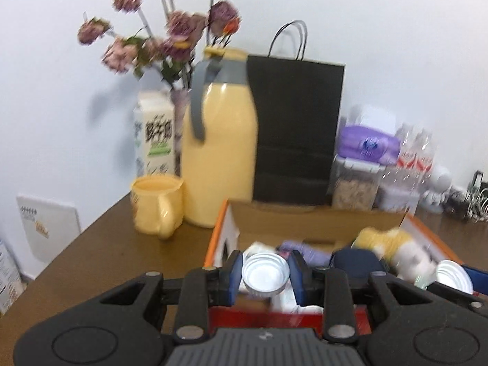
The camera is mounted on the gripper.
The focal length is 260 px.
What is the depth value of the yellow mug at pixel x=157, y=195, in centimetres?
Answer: 38.5
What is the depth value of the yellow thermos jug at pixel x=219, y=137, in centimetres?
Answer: 40.3
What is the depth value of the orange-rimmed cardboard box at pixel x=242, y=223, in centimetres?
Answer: 42.1
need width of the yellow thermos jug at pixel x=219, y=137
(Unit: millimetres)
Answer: 131
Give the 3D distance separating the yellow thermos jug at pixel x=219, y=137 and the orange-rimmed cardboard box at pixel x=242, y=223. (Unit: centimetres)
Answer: 14.5
